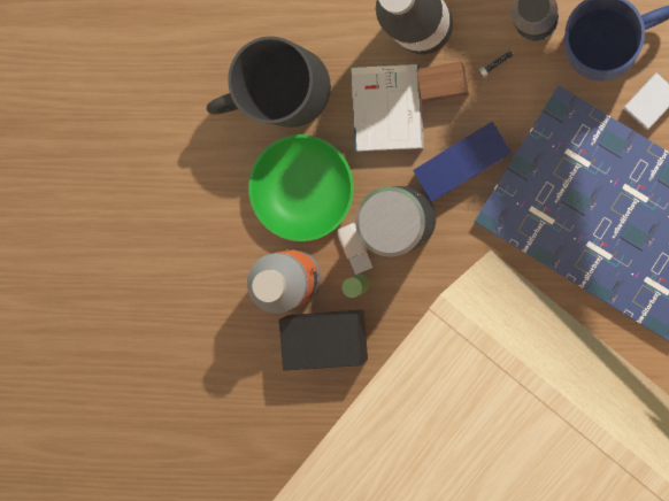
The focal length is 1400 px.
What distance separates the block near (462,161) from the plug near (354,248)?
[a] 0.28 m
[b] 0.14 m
b
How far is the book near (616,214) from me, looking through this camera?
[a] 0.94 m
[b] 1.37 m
b
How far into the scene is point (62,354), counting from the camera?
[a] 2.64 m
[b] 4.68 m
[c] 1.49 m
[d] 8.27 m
c
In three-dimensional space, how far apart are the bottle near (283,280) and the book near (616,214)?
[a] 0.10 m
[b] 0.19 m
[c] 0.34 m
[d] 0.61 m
c
